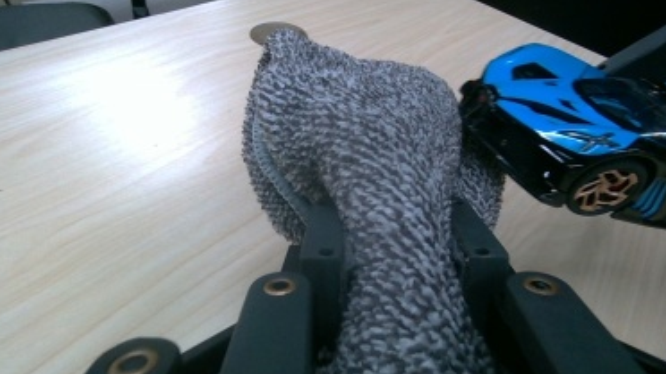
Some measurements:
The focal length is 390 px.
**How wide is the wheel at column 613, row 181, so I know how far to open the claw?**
roughly 2.4 cm

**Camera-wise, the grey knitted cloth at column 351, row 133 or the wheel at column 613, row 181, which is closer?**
the grey knitted cloth

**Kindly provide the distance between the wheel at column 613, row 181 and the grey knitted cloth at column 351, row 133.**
roughly 8.0 cm

